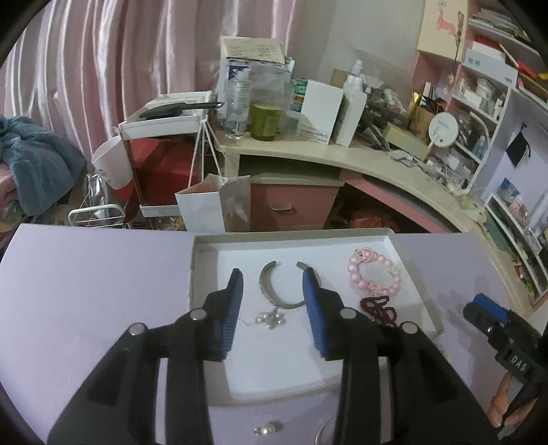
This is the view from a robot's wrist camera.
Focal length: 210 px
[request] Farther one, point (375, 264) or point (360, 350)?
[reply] Point (375, 264)
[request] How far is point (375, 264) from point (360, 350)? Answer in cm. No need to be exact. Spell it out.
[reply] Twenty-six centimetres
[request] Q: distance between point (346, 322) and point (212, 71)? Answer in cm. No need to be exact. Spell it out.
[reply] Eighty-seven centimetres
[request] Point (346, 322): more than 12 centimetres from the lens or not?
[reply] No
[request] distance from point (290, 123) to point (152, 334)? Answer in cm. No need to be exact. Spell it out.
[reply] Sixty-two centimetres
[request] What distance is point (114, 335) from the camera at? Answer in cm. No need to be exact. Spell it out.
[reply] Fifteen centimetres
